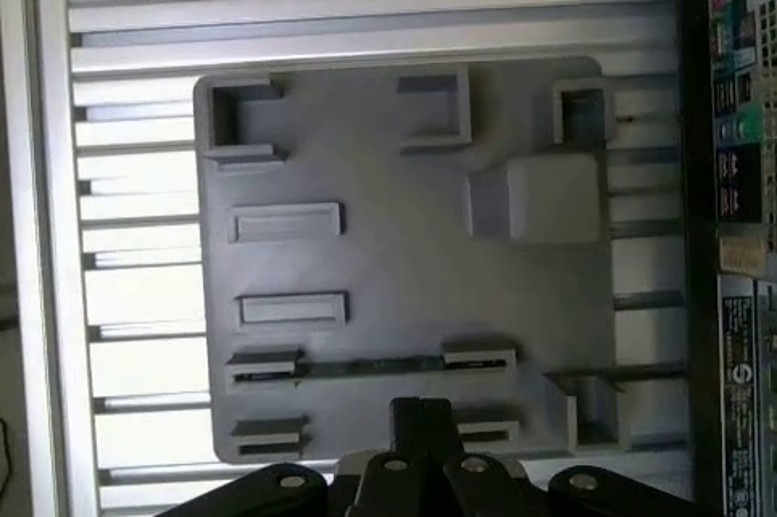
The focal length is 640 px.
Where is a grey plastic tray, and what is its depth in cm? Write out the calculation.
Position in the image: (408, 244)
Opposite edges: (204, 271), (610, 252)
Apparent size = sqrt((610 - 204)**2 + (271 - 252)**2) = 406 px
Real size ~ 21.6 cm
Depth = focal length * real size / apparent size = 640 * 21.6 / 406 = 34.0 cm
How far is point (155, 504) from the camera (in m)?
0.346
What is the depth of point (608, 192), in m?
0.343
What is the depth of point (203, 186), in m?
0.336
